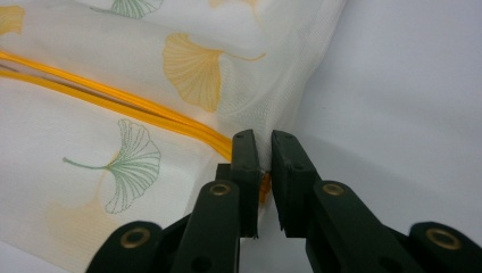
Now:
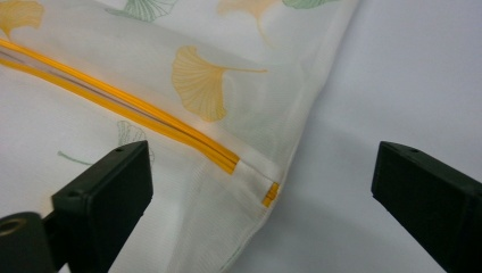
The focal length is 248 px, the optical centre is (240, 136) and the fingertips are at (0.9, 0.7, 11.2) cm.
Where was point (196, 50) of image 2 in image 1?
[187, 36]
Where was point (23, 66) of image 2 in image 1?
[16, 74]
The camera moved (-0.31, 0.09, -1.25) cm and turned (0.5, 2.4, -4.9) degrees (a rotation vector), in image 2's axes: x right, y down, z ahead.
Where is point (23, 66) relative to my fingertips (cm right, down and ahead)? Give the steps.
Same point in image 1: (16, 74)
Lens distortion: small
Corrected for the turn = (16, 74) rotated by (-0.5, -2.4, 4.9) degrees = (3, 54)
Disparity in x = 3 - 23 = -20 px
Pixels from centre = 3 - 240 = -237 px
Depth = (focal length * move right - pixels from centre * move ahead) / disparity = (248 * (-0.31) - (-237) * (-1.25)) / (-20) = (-76.88 - 296.25) / (-20) = -373.13 / (-20) = 18.7 cm
Right of the camera ≈ -16.6 cm
Down from the camera ≈ -5.3 cm
From the fingertips = (right, down, depth) - fingertips = (-16.6, -5.3, 18.7) - (0.9, 0.7, 11.2) = (-17.5, -6.0, 7.5) cm
If I closed now, would that point be between the fingertips? no
